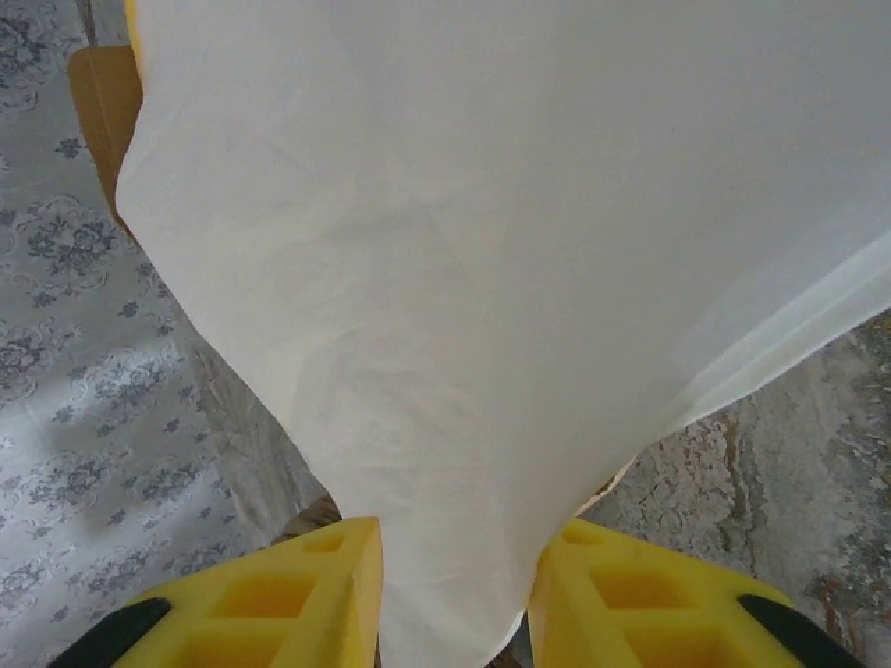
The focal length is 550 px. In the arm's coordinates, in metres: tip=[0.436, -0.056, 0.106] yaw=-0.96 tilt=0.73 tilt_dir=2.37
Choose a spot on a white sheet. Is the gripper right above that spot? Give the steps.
White sheet: at (493, 240)
Spot straight below the gripper: (664, 329)
Offset right in the picture ≈ -0.032 m
Offset up in the picture ≈ 0.030 m
Picture right, in the arm's axes = (cos(yaw), sin(yaw)) = (cos(-0.96), sin(-0.96)) = (0.574, -0.819)
Picture up, in the arm's axes = (-sin(yaw), cos(yaw)) = (0.819, 0.574)
Move = offset right × picture right + offset up × picture up = -0.032 × (0.574, -0.819) + 0.030 × (0.819, 0.574) = (0.006, 0.043) m
Target = tip + move = (0.436, -0.056) + (0.006, 0.043) = (0.442, -0.013) m
Length of the move = √(0.006² + 0.043²) = 0.043 m
Lined up (within 0.02 m)? 0.043 ≥ 0.02, so no
